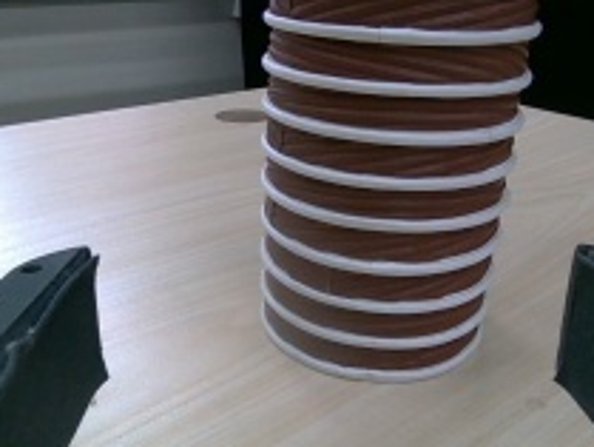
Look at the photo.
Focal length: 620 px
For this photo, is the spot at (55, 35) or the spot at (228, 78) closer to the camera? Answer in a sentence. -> Of the spot at (228, 78) and the spot at (55, 35), the one nearer the lens is the spot at (55, 35).
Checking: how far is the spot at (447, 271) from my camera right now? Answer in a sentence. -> The depth of the spot at (447, 271) is 0.200m.
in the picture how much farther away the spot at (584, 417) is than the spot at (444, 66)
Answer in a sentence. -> Measured from the camera, the spot at (584, 417) sits behind the spot at (444, 66) by 0.026m.
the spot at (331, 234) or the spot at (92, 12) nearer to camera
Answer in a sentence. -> Looking at the spot at (331, 234) and the spot at (92, 12), the camera sits closer to the spot at (331, 234).
